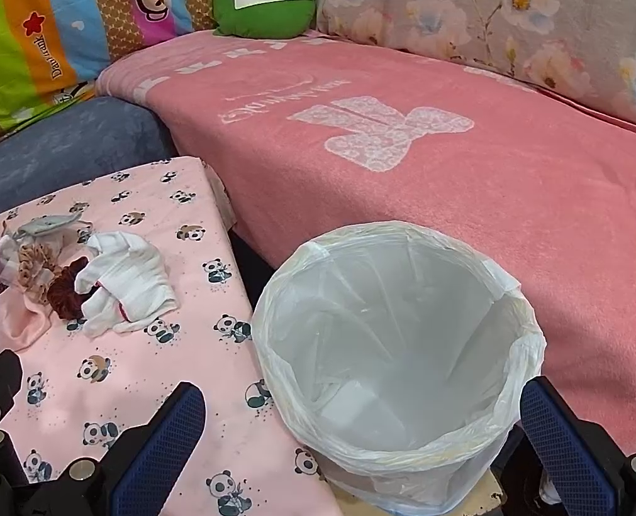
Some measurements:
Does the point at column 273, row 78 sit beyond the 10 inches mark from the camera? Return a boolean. True
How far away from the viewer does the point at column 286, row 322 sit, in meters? ~0.357 meters
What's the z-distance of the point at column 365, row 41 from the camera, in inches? ~43.6 inches
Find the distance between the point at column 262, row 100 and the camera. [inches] ~25.6 inches
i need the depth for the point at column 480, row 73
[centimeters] ~84.0 centimeters
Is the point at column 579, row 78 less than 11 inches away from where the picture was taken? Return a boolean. False
